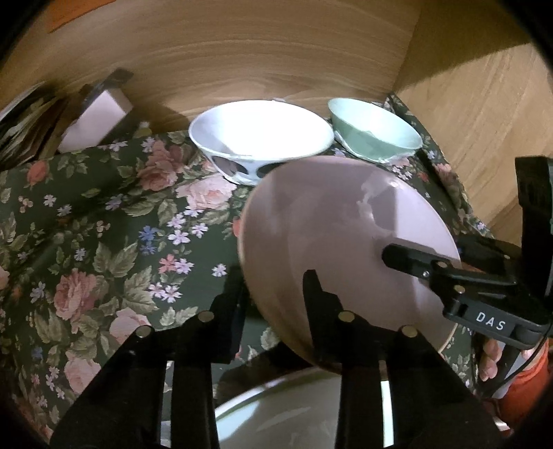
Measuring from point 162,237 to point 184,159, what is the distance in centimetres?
9.4

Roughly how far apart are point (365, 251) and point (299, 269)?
0.200 feet

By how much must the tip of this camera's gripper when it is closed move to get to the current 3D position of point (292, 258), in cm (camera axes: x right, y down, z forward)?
(1.1, -1.0, 1.6)

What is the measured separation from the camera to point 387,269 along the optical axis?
154 mm

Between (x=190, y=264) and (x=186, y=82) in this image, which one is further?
(x=186, y=82)

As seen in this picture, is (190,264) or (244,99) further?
(244,99)

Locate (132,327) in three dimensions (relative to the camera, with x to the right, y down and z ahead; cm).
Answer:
(-10.3, 7.5, 11.2)

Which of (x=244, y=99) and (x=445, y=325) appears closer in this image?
(x=445, y=325)

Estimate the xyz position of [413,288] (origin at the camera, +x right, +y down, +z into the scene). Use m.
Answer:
(0.107, 0.051, 0.134)

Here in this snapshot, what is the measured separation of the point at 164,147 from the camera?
6.82 inches

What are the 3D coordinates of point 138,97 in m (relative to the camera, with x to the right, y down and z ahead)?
(-0.157, -0.142, 0.172)

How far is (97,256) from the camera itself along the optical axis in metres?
0.134

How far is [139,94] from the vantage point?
0.170 metres

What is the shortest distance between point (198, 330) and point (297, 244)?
99mm

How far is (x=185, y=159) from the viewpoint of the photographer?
0.207 metres

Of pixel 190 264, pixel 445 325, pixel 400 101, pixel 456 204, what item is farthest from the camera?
pixel 400 101

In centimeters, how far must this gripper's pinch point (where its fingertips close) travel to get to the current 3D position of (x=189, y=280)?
6.4

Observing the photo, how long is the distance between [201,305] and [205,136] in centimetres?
16.3

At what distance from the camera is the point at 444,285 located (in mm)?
95

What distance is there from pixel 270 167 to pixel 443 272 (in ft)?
0.473

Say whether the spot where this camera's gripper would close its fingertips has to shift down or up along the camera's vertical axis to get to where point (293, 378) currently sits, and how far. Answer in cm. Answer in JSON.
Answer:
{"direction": "down", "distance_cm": 4.6}

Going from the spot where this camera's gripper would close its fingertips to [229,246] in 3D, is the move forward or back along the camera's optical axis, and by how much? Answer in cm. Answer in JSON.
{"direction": "forward", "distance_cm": 3.1}

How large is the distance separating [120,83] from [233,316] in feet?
0.828

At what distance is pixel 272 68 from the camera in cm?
21.9

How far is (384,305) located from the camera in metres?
0.135

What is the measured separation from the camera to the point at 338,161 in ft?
0.527

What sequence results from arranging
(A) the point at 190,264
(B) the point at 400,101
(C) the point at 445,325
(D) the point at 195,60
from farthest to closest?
(B) the point at 400,101 → (D) the point at 195,60 → (A) the point at 190,264 → (C) the point at 445,325
